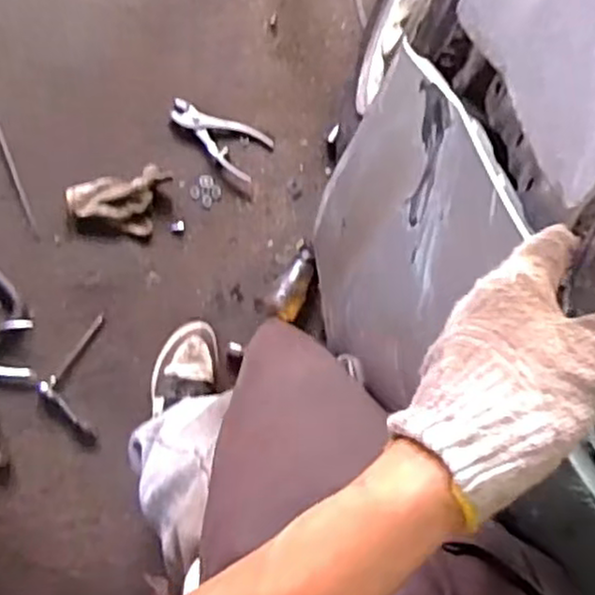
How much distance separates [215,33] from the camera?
1.34 m

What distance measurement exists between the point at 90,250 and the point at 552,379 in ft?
3.76

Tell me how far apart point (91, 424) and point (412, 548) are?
1.13 m

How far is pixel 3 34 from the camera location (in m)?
1.27

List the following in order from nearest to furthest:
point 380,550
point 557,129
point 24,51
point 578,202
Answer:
1. point 380,550
2. point 578,202
3. point 557,129
4. point 24,51

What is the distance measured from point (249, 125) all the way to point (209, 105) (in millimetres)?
87

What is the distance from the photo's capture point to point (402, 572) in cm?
30.6

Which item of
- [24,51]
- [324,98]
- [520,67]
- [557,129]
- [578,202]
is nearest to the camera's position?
[578,202]

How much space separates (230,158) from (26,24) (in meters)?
0.46

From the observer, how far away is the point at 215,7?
1.34 m

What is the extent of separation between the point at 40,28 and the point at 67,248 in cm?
42.2

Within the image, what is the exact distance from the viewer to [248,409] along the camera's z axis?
0.59 metres

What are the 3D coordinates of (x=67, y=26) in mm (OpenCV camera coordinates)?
(-439, -519, 1297)

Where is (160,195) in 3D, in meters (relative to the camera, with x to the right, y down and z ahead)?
(-0.261, -0.199, 1.334)

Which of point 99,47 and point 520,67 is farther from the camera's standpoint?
point 99,47

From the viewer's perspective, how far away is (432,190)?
53.6 cm

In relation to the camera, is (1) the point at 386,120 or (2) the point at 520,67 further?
(1) the point at 386,120

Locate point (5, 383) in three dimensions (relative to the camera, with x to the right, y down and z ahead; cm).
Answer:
(-53.8, 15.1, 132.7)

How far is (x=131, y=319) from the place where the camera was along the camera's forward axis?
1353 mm

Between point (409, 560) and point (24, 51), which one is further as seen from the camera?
point (24, 51)

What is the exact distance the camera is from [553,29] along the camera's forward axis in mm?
441

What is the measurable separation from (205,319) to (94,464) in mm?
334

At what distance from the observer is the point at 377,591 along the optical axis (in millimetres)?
309
